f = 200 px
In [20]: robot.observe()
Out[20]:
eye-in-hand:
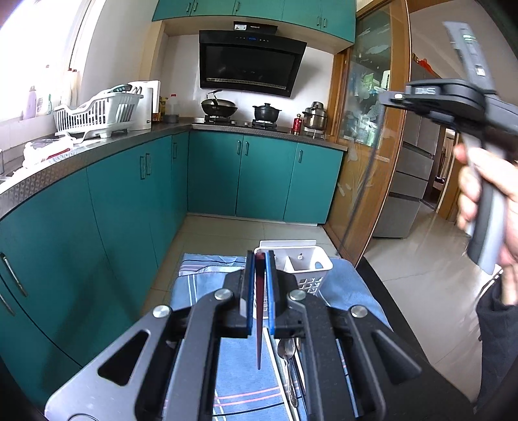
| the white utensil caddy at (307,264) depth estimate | 41 centimetres |
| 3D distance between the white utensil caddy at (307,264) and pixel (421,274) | 168 centimetres |
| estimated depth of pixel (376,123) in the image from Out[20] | 114 centimetres |
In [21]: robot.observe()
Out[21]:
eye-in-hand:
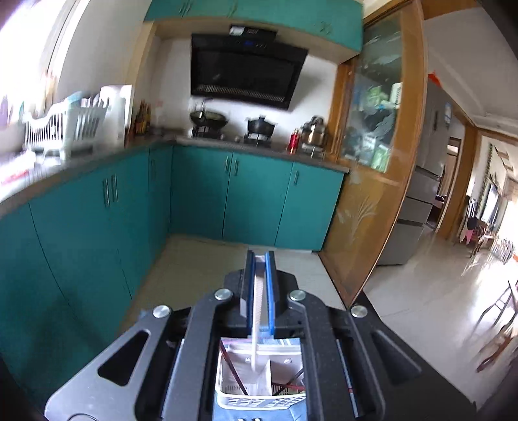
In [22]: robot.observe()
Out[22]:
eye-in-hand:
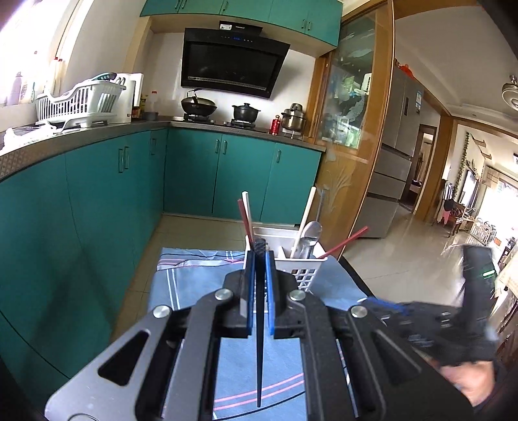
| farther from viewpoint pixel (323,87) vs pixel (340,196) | pixel (323,87) |
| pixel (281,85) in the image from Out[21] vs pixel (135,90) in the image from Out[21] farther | pixel (281,85) in the image from Out[21] |
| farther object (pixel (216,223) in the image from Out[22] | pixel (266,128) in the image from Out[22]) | pixel (266,128) in the image from Out[22] |
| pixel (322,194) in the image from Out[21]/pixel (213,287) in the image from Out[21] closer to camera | pixel (213,287) in the image from Out[21] |
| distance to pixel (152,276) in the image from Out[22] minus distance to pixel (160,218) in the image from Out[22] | -50 centimetres |
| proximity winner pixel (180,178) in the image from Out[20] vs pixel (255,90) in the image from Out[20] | pixel (180,178) in the image from Out[20] |
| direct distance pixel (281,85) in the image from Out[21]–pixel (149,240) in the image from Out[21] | 152 centimetres |
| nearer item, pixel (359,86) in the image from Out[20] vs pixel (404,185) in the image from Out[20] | pixel (359,86) in the image from Out[20] |
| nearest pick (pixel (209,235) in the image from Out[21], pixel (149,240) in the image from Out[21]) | pixel (149,240) in the image from Out[21] |
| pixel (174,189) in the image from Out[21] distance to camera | 134 centimetres |
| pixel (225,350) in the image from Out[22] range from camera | 28 centimetres |
